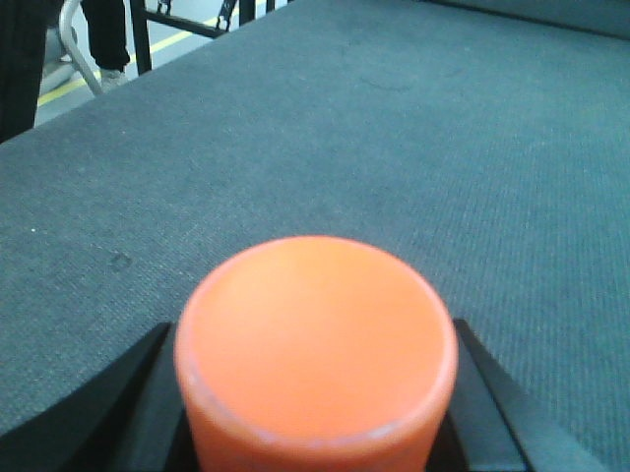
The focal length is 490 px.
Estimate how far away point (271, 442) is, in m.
0.063
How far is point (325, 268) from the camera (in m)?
0.089
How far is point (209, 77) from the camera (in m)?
0.411
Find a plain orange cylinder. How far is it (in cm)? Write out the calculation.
Position in the image: (316, 344)
Endpoints: (175, 354), (456, 354)
Size in pixels = 456 − 175 = 281 px
Actual size ≈ 4.2 cm
Distance from the camera = focal length × actual size ÷ size in pixels = 490 × 4.2 ÷ 281 = 7.3 cm
